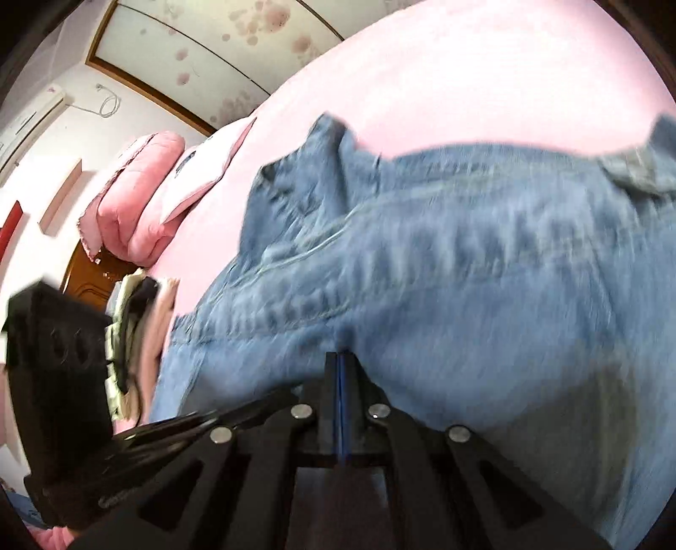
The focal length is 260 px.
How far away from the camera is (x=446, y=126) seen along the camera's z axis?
0.410 feet

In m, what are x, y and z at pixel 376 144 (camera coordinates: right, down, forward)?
(0.027, -0.106, 0.166)

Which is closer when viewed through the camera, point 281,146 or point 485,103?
point 485,103

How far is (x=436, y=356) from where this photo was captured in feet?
0.281

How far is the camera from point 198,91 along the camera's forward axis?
1.340 metres

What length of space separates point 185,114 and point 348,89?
2.099 meters

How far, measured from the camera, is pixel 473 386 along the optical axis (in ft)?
0.236

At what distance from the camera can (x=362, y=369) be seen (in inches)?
4.05

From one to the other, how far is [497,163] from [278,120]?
55.2 centimetres

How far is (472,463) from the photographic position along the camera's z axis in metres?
0.051

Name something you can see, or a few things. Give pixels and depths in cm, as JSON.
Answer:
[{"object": "pillow", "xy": [211, 165], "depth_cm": 67.2}, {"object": "denim garment", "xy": [465, 296], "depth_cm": 8.3}, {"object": "folded pink quilt", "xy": [130, 191], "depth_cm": 75.2}, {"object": "pink bed", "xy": [465, 85], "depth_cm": 12.8}]

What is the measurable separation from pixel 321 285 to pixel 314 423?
66mm

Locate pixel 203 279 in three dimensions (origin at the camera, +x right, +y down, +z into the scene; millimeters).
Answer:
(-180, -15, 313)

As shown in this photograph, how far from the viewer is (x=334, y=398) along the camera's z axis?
0.086 m

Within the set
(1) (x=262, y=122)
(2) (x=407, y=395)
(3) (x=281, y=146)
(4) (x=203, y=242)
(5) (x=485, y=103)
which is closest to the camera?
(2) (x=407, y=395)

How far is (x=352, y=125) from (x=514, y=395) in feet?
0.794

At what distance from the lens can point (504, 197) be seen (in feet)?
0.268

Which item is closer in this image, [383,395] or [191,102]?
[383,395]
